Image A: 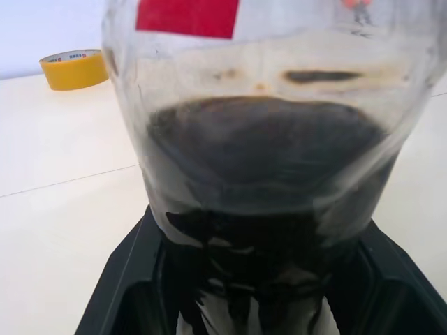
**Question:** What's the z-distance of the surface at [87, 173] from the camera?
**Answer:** 0.208m

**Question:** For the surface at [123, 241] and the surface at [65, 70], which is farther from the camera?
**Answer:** The surface at [65, 70]

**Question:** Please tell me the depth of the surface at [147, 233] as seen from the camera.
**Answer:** 0.070m

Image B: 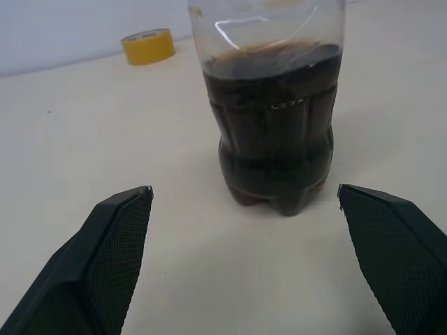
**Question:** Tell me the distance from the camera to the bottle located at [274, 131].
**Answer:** 0.125m

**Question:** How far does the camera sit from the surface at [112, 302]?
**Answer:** 0.066m

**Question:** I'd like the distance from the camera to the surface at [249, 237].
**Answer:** 0.146m

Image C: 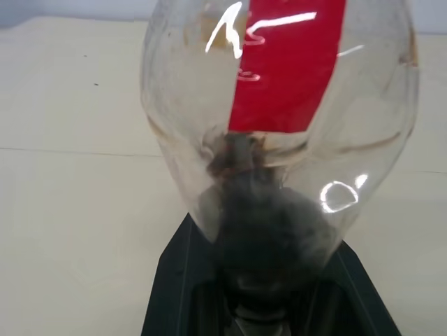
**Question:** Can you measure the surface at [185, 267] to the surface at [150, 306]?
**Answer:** 0.011m

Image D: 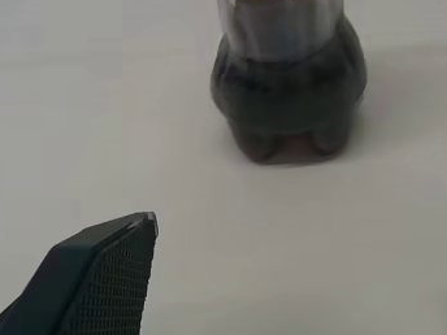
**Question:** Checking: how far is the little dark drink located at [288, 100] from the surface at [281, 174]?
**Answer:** 0.027m

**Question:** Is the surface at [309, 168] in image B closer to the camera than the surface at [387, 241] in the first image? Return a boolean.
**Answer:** False

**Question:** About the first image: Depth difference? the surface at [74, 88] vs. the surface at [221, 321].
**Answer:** 0.323m

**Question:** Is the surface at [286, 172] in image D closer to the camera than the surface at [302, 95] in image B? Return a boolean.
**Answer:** False

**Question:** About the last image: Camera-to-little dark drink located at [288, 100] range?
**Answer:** 0.177m

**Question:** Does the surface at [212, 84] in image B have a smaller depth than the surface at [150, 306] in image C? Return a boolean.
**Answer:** False

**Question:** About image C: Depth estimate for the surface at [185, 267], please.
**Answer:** 0.063m

